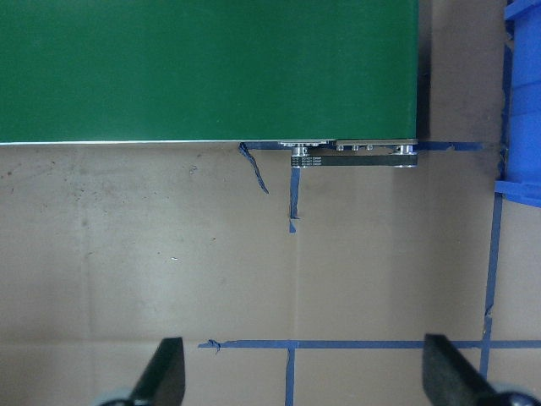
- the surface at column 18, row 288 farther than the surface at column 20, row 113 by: 0.092 m
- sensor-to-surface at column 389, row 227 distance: 0.458 m
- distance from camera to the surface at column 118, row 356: 0.476 m
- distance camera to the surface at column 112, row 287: 0.466 m
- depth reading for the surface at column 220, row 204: 0.454 m
